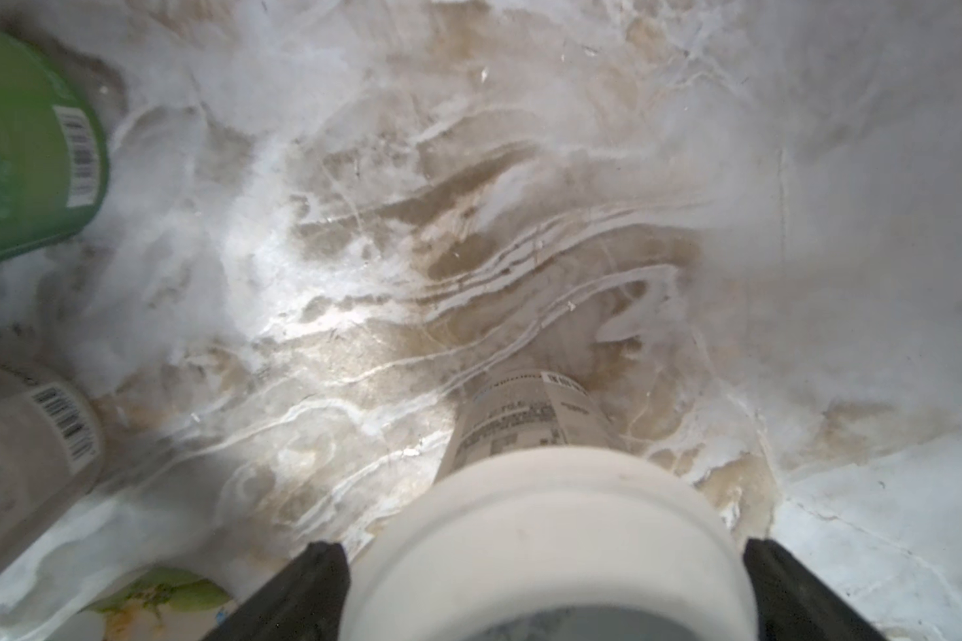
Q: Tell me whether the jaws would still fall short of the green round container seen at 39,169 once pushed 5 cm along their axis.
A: no
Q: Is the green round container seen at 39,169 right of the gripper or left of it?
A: left
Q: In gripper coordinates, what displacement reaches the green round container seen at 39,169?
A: left: 10.6 cm, up: 7.2 cm and forward: 3.0 cm
